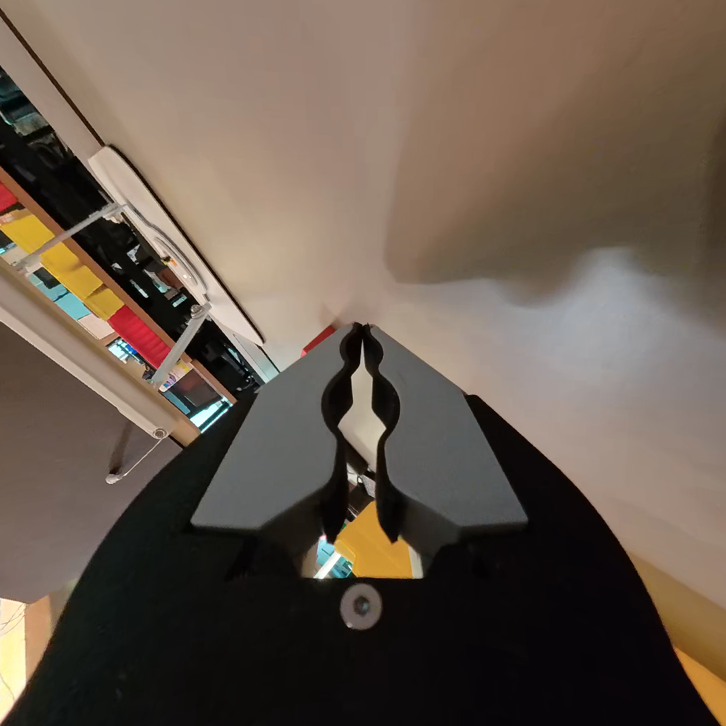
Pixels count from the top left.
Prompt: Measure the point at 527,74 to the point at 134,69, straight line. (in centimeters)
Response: 20

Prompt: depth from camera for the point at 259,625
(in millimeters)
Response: 48

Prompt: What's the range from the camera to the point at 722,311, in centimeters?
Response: 7

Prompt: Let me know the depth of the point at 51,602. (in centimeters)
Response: 293

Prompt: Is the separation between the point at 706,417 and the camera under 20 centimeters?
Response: yes

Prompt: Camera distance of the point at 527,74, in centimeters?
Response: 7

